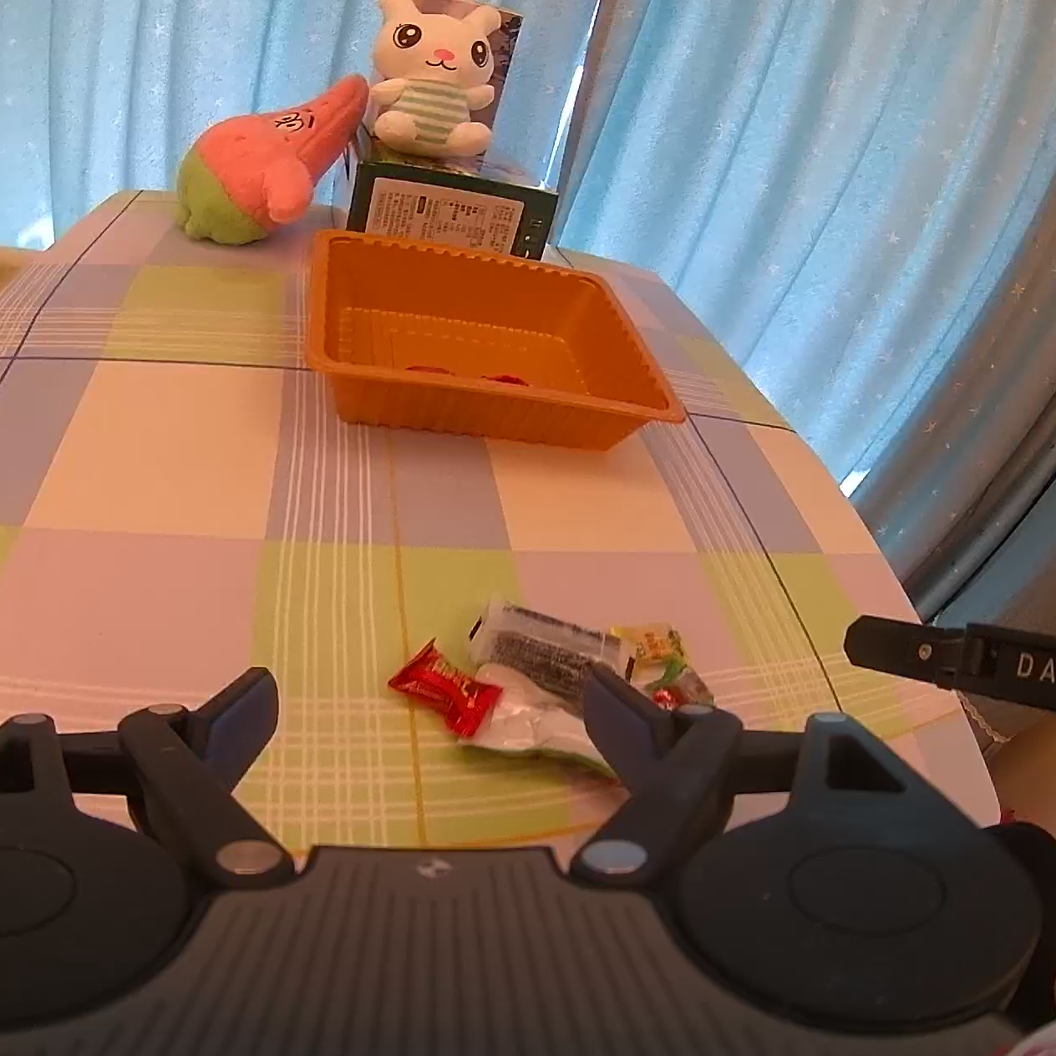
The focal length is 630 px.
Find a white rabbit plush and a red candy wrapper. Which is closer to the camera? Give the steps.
White rabbit plush: at (437, 64), depth ≈ 47.1 cm
Red candy wrapper: at (432, 679), depth ≈ 28.5 cm
Compare the depths: 28.5 < 47.1
Closer to the camera: red candy wrapper
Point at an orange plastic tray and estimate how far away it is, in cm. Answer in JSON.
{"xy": [390, 306], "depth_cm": 53.2}
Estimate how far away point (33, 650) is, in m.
0.256
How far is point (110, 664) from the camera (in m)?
0.264
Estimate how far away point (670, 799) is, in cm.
7.0
